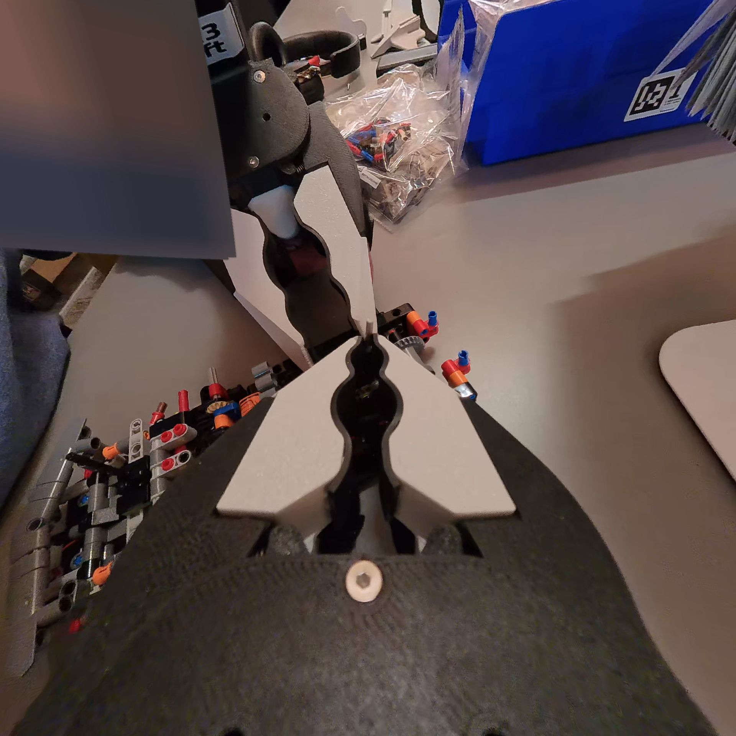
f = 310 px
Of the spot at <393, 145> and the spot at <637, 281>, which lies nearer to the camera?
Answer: The spot at <637, 281>
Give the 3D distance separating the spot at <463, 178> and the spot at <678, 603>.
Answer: Approx. 32.8 cm
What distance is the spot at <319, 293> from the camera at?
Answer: Approx. 25.1 cm
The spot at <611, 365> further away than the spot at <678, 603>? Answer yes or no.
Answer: Yes
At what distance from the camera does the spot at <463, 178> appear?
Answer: Approx. 29.7 cm
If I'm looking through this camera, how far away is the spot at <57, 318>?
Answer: Approx. 27.8 cm
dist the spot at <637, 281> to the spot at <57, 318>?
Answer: Approx. 46.1 cm
